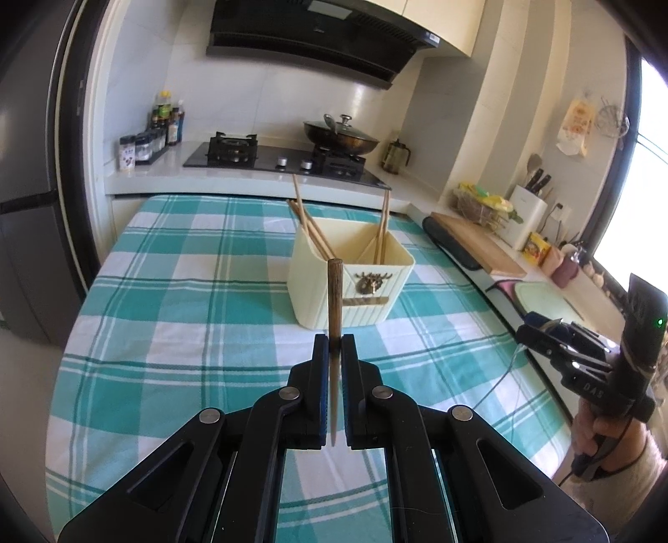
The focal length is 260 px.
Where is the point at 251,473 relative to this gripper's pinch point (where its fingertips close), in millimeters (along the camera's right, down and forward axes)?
(-17, 7, -89)

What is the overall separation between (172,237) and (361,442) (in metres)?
0.556

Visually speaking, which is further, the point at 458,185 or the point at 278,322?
the point at 458,185

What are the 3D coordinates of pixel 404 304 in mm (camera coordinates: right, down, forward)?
(144, 54, 495)

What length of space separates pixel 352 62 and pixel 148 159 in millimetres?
941

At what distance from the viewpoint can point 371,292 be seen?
1.196 feet

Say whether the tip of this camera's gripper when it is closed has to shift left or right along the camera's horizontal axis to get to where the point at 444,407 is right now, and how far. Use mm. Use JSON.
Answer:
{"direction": "right", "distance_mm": 166}

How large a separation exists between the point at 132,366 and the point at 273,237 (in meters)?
0.405

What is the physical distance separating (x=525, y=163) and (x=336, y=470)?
1237mm

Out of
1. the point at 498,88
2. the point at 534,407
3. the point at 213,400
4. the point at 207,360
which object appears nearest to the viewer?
the point at 213,400

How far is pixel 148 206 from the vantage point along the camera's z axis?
53.9 cm

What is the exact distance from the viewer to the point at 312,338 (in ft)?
1.257

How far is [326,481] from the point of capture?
0.212 meters

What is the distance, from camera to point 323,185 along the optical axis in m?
0.767

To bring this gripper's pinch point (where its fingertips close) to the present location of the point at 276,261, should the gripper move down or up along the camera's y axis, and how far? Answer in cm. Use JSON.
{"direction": "up", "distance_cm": 6.5}

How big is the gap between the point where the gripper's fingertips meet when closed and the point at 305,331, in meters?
0.258

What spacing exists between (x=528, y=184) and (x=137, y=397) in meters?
1.294

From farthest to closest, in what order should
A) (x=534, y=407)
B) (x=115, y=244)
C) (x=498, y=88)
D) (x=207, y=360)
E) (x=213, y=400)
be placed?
(x=498, y=88), (x=115, y=244), (x=534, y=407), (x=207, y=360), (x=213, y=400)

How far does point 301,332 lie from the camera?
1.239 feet

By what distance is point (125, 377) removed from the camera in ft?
0.743

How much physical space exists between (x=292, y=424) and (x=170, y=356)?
11.71 inches

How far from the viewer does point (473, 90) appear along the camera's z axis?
753 mm

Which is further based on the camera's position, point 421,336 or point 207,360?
point 421,336

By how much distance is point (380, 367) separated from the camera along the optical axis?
14.13 inches

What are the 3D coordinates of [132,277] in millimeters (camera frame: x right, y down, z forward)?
(-350, 1, 354)

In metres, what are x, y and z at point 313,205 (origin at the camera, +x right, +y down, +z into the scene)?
(-0.055, -0.214, 0.756)

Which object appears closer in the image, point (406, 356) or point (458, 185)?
point (406, 356)
